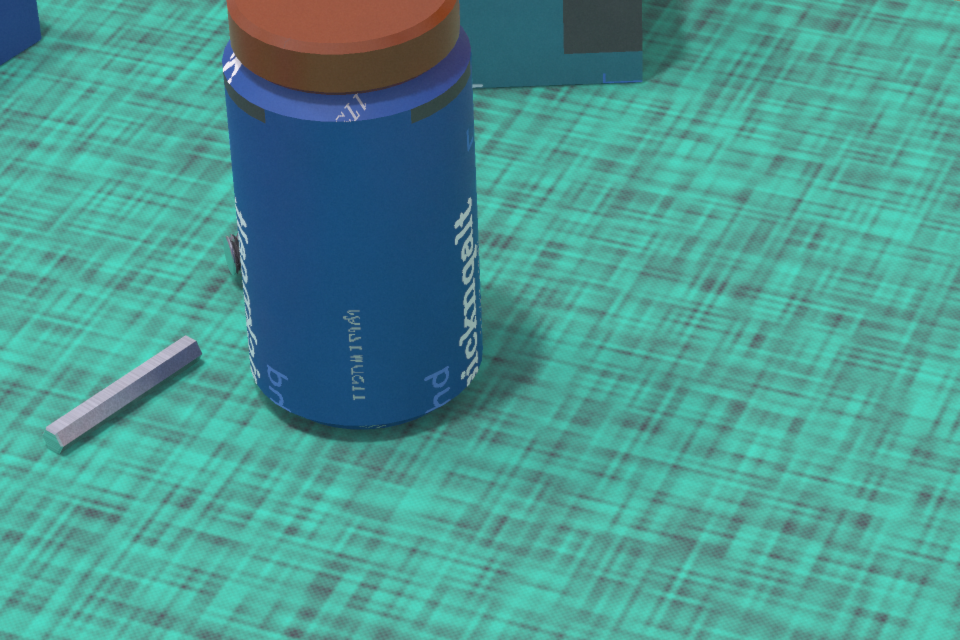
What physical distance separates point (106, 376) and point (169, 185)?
95 mm

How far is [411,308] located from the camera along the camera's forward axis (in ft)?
2.75

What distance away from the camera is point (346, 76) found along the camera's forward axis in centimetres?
79.7

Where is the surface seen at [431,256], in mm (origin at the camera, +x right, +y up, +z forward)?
(-13, 16, 834)

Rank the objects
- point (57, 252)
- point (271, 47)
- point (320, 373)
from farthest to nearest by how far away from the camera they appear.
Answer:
1. point (57, 252)
2. point (320, 373)
3. point (271, 47)

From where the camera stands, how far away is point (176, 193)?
0.96m

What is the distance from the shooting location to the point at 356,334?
2.757 feet

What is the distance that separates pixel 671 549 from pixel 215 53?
11.09 inches

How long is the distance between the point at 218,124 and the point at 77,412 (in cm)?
15.5

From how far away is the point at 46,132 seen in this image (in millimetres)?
991

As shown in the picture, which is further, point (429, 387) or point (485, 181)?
point (485, 181)

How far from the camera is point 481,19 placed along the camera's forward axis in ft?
3.24

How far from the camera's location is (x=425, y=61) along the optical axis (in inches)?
31.67

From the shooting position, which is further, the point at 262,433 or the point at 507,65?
the point at 507,65

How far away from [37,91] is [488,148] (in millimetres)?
147

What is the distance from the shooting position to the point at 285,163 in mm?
813

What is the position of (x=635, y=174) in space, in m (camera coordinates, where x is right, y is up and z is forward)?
(0.046, 0.043, 0.962)
